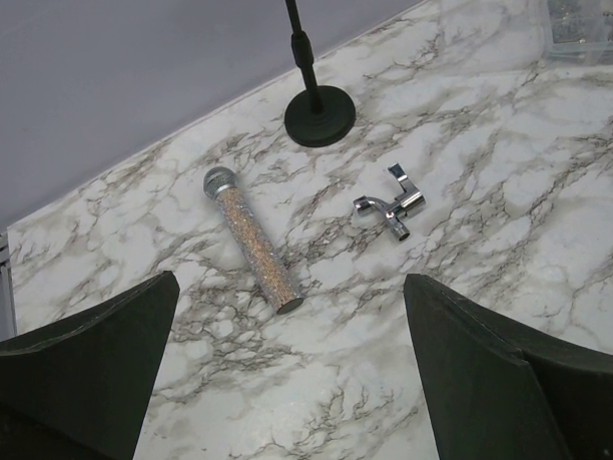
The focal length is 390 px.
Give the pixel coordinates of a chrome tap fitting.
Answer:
(390, 202)

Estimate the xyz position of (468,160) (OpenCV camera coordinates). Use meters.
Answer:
(0.219, -0.093, 0.527)

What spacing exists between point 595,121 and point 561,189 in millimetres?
115

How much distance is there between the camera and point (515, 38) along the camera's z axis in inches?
23.39

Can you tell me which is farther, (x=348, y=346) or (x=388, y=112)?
(x=388, y=112)

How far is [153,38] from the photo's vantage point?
537mm

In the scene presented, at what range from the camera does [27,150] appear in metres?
0.583

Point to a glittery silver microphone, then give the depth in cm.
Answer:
(252,242), 51.0 cm

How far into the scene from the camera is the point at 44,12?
0.460 meters

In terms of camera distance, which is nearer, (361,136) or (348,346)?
(348,346)

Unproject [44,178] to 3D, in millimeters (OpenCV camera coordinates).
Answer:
(-424, -83, 634)

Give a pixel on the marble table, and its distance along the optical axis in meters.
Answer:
[468,170], 0.521 meters

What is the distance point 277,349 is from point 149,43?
44.6cm

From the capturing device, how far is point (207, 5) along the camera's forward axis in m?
0.535

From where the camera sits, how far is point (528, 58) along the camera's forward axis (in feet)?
1.883

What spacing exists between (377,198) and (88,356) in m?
0.455

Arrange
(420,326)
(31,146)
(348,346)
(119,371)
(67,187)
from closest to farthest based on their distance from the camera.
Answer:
(119,371) < (420,326) < (348,346) < (31,146) < (67,187)

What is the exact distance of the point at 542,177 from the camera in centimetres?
49.5

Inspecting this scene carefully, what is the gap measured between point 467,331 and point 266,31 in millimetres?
617

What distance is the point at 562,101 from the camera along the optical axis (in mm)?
533
